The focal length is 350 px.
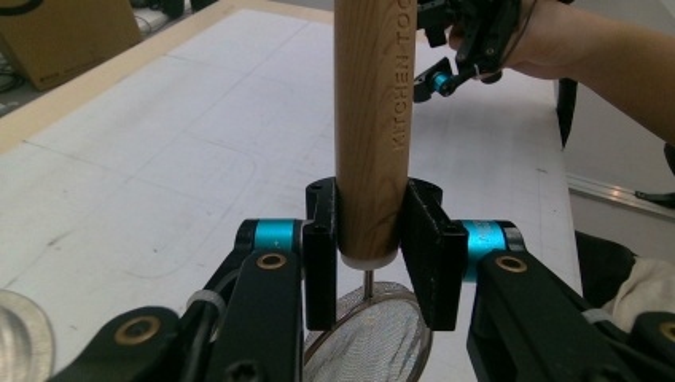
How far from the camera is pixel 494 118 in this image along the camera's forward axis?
40.0cm

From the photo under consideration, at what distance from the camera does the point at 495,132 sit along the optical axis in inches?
15.00

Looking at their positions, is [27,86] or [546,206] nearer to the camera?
[546,206]

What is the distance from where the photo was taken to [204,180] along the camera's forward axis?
1.011 feet

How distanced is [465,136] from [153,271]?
0.321 meters

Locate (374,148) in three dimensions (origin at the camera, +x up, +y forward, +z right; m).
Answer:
(0.011, 0.087, 0.009)

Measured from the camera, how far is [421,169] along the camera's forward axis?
333 millimetres

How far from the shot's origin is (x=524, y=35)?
304mm

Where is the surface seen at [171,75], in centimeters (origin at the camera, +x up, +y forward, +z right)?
(14.5, 43.1, -20.9)

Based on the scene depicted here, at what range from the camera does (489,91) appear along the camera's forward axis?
44.1cm

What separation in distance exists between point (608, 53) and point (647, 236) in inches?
48.14

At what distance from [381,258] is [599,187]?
63.42 inches

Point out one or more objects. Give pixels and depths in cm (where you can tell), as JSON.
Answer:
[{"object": "round mesh bowl", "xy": [370, 341]}, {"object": "handle", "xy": [371, 120], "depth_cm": 8.7}]

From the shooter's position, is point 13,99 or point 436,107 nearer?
point 436,107

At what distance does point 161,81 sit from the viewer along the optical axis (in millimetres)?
418

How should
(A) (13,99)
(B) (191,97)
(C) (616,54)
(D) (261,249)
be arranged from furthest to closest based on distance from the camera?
(A) (13,99) > (B) (191,97) > (C) (616,54) > (D) (261,249)

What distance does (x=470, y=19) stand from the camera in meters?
0.300

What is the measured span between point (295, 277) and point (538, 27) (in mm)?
345
